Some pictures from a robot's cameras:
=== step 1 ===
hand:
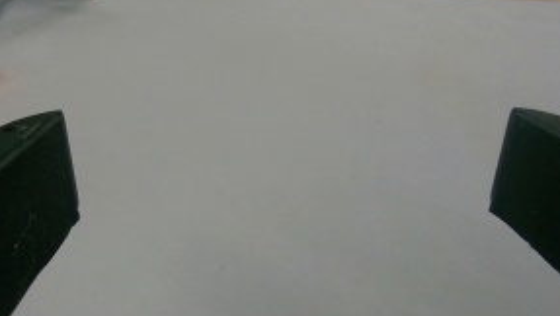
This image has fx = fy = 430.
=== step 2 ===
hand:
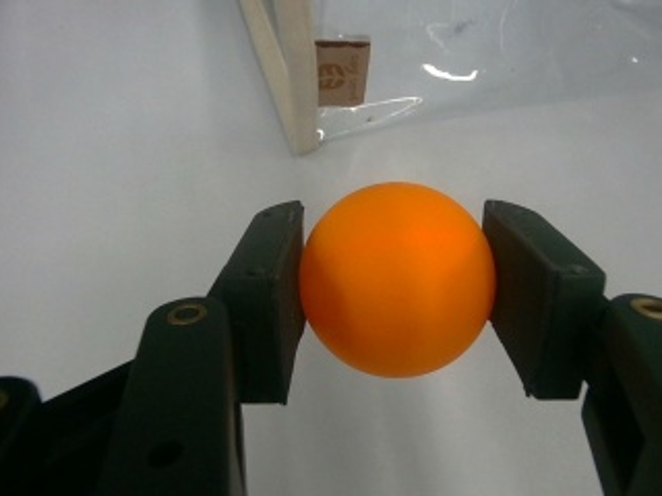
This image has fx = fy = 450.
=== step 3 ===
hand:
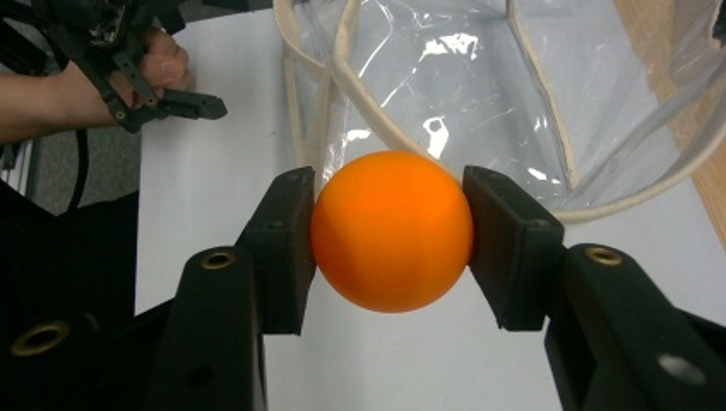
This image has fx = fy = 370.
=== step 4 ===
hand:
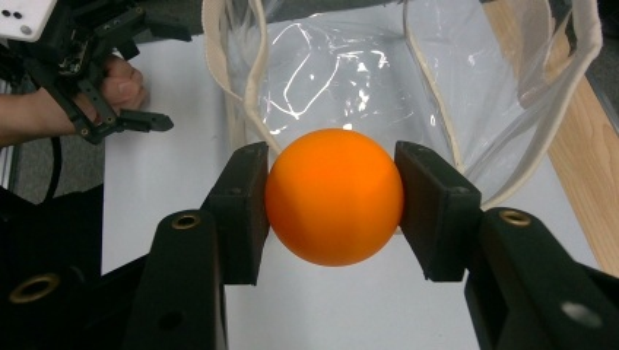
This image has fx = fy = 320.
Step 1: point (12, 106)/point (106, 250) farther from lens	Point (12, 106).
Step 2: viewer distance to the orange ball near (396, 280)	8.7 cm.
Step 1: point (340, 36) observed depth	33.1 cm.
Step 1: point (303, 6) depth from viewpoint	39.0 cm.
